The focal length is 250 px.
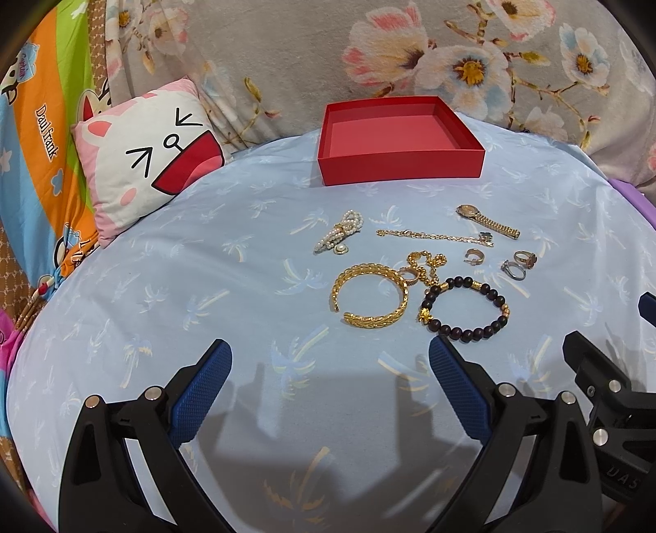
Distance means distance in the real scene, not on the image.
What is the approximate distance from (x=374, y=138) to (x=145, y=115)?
1.649 ft

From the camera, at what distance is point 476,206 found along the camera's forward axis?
0.855 ft

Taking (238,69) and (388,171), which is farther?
(238,69)

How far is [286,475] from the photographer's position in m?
0.099

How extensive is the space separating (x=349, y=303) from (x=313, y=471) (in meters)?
0.120

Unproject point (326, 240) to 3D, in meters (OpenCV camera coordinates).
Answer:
(-0.001, -0.024, 0.235)

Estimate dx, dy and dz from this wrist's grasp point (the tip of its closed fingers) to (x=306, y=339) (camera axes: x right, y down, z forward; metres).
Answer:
(-0.015, 0.016, 0.037)

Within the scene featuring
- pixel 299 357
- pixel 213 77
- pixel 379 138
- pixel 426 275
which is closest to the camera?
pixel 299 357

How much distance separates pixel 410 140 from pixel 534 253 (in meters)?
0.306

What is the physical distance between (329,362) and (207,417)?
3.55 inches

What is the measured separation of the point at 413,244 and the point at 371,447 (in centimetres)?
17.6

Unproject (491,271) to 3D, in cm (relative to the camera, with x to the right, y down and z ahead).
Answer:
(14.0, 0.5, 18.3)

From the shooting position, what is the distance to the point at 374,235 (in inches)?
9.70

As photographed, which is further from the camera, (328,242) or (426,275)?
(328,242)

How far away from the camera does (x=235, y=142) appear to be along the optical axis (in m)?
0.590

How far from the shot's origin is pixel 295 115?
508 millimetres

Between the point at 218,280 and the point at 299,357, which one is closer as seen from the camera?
the point at 299,357

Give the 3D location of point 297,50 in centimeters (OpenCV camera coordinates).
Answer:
(-6.5, -44.9, 37.8)

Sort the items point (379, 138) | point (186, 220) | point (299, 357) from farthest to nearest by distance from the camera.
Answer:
point (379, 138)
point (186, 220)
point (299, 357)

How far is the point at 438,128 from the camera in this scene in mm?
410

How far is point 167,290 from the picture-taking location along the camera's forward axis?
23.1cm

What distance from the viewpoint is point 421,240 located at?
0.750 feet

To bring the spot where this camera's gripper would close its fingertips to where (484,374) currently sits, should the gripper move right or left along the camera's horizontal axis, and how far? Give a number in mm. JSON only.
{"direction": "right", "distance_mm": 58}

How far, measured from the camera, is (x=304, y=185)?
0.367 metres

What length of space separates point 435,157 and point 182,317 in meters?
0.349

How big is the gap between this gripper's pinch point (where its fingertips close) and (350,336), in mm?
39

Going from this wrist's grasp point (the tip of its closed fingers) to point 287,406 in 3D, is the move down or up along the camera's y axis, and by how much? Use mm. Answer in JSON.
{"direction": "down", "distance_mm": 49}
